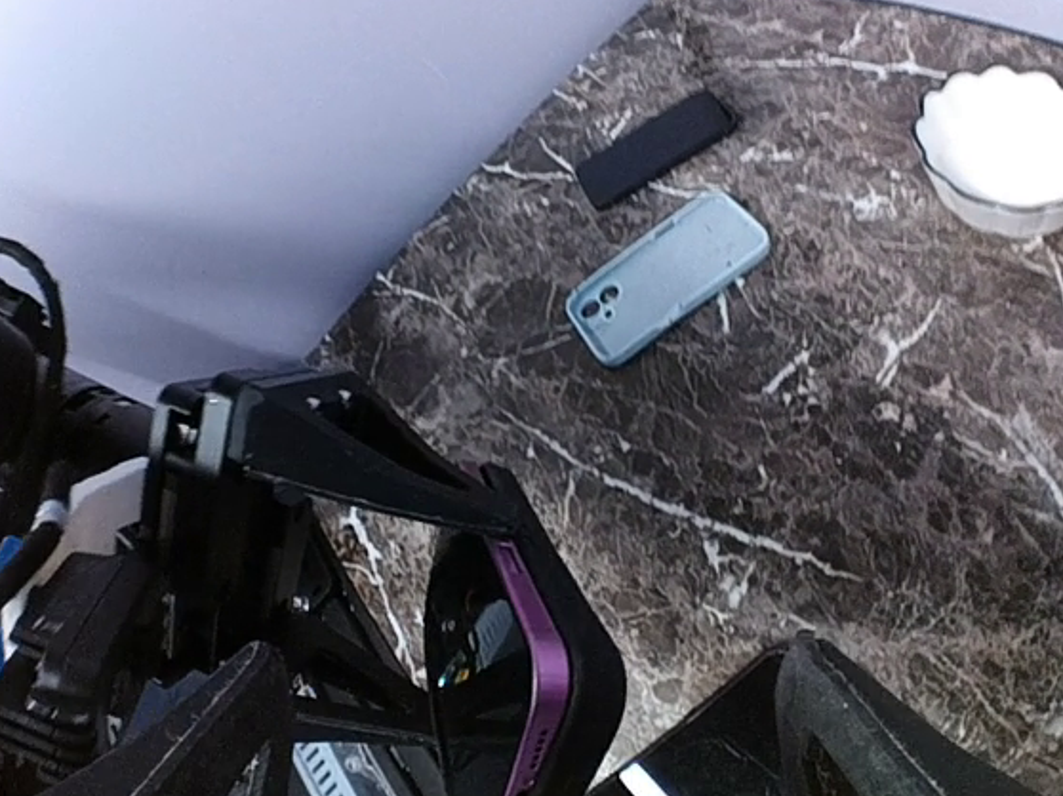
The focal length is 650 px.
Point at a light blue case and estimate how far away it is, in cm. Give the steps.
Pixel: (711, 242)
Endpoints: (583, 337), (748, 214)
Size in the image = sqrt((748 - 583)^2 + (337 - 214)^2) = 206 px
Real size ≈ 15.4 cm
Depth = focal length * real size / size in the image = 650 * 15.4 / 206 = 48.6 cm
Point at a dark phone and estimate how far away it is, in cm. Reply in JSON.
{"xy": [698, 122], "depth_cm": 53.0}
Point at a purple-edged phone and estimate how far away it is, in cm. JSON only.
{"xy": [496, 648], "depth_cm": 15.1}
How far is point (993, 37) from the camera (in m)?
0.42
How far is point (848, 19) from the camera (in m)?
0.52
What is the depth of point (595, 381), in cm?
45.9
